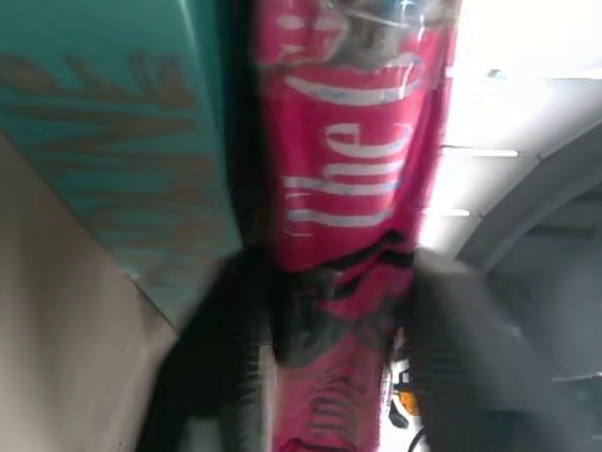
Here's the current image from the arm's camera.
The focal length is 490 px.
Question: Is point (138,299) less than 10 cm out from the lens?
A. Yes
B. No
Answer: B

